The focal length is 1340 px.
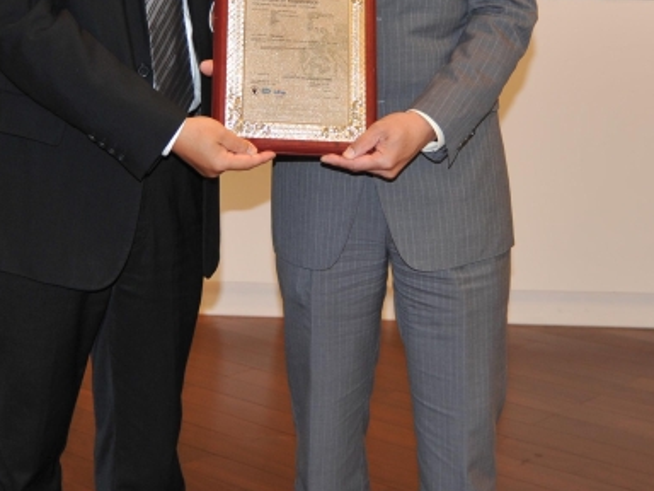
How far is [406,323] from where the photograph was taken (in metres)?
2.39

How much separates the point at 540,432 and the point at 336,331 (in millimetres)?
1616

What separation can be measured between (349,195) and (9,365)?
0.63 m

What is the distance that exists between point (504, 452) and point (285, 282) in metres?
1.46

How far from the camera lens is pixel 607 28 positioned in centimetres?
471

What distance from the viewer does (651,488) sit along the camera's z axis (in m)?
3.42

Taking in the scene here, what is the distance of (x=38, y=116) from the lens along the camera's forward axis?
85.9 inches

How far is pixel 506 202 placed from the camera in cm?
240

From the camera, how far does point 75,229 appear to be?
219cm

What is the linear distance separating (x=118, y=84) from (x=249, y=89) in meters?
0.22

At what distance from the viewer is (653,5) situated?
4.69 meters

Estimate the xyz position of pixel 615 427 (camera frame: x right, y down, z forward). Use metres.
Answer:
(0.82, 0.51, 3.86)

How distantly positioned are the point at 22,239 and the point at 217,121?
0.37 metres

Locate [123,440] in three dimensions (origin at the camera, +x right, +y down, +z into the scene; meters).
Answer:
(-0.36, 0.34, 2.42)

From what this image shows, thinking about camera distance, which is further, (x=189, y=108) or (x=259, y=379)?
(x=259, y=379)

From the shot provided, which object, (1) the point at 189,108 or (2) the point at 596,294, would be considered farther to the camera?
(2) the point at 596,294

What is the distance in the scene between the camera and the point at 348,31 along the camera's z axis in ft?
7.18

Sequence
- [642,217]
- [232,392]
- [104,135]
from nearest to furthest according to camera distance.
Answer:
[104,135]
[232,392]
[642,217]

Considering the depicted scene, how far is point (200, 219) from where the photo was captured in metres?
2.43

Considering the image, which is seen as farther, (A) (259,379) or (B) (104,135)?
(A) (259,379)

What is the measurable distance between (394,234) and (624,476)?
4.91 feet

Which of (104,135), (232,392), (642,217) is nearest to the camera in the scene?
(104,135)

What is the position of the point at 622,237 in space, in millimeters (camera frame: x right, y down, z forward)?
(1064, -30, 4851)
